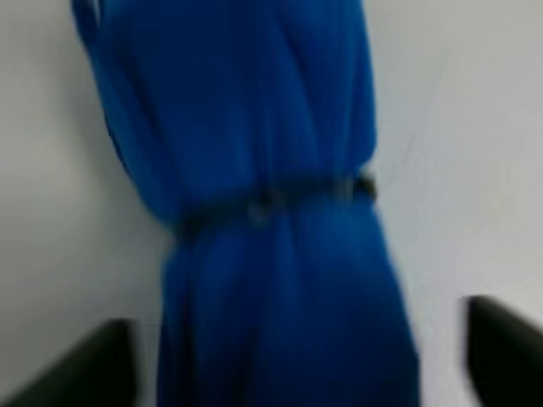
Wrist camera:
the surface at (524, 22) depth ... 6.5 in
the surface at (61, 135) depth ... 5.8 in
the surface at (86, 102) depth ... 5.9 in
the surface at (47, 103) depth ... 5.8 in
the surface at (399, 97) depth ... 6.3 in
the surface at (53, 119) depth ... 5.8 in
